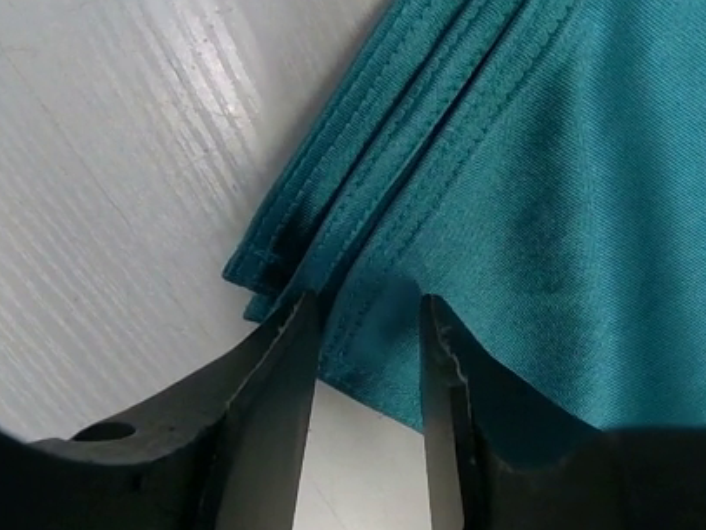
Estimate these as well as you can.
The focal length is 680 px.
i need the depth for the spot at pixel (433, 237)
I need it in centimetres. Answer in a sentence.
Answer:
It's about 14.7 centimetres away.
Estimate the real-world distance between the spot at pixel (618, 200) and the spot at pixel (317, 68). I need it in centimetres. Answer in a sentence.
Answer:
I'd say 6.9 centimetres.
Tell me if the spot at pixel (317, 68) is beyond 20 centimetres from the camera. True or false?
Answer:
false
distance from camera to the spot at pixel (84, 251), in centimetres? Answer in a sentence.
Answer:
It's roughly 15.2 centimetres from the lens.
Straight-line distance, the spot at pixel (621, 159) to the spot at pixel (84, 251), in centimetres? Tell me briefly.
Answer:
Just about 11.7 centimetres.
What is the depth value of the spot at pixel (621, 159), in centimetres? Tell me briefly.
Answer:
Looks like 13.9 centimetres.
